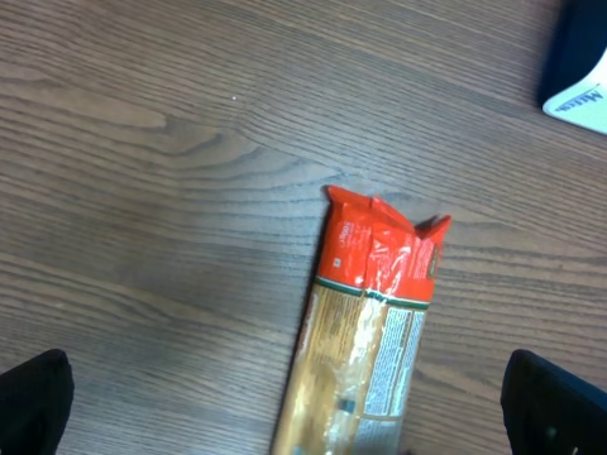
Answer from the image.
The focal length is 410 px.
### Range to the spot at (253, 120) in cm?
29.6cm.

### I'd like to know the distance between the spot at (81, 25) and the spot at (311, 39). In cm, please.
16.1cm.

### How far is the spot at (496, 327) from where the picture was taken in cm?
33.4cm.

